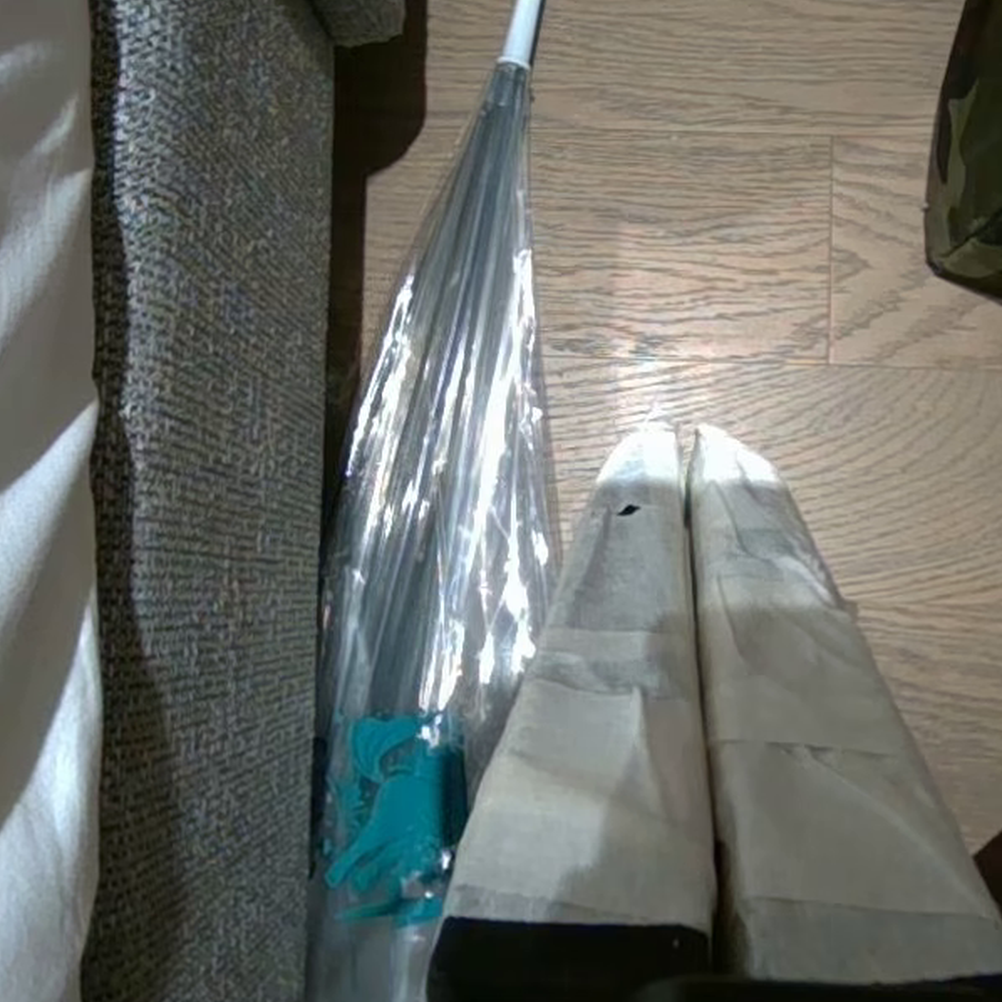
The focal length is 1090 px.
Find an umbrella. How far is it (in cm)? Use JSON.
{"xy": [438, 553], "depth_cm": 55.9}
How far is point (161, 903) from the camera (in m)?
0.326
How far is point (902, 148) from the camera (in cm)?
62.2
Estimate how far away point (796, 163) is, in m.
0.624
